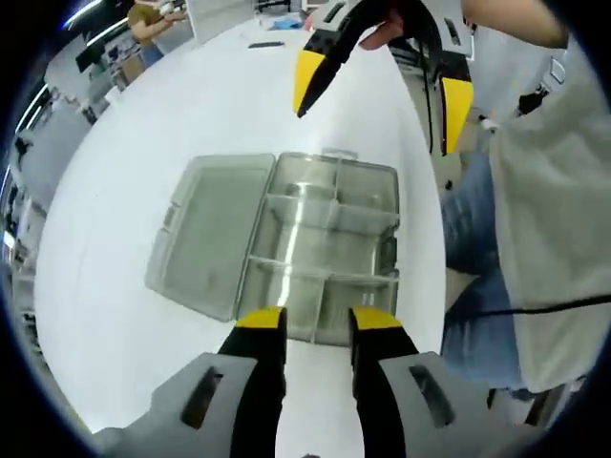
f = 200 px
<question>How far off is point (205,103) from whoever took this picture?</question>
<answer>309 mm</answer>
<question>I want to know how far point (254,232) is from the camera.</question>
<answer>160 mm</answer>
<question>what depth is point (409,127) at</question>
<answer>279 mm</answer>
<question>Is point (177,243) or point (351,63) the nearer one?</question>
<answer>Point (177,243)</answer>
